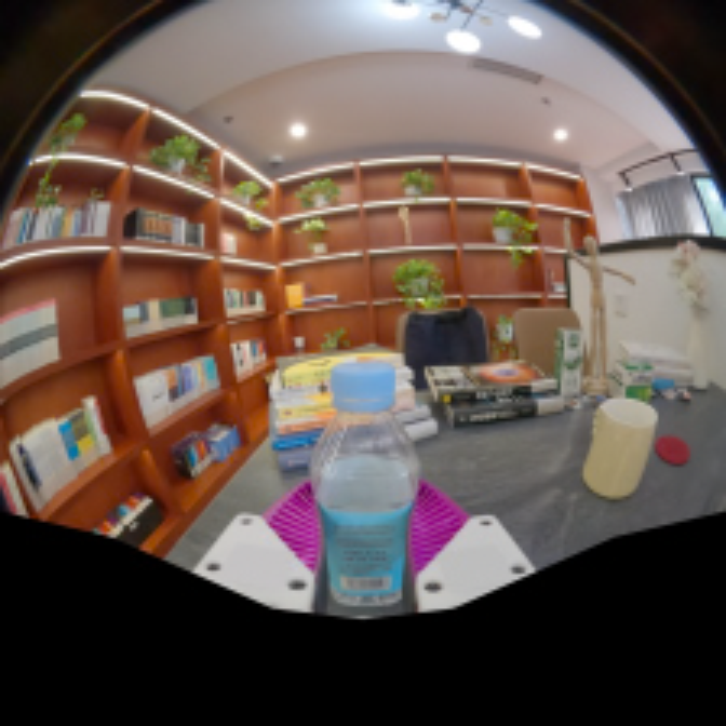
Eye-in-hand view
How far off is the shelves at pixel [196, 325] from pixel [588, 267]? No need to be exact. If something is missing from the image, reply can't see it.

Close to 6 feet.

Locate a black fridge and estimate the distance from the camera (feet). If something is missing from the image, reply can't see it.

can't see it

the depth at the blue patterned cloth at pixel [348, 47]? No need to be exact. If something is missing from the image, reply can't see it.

can't see it

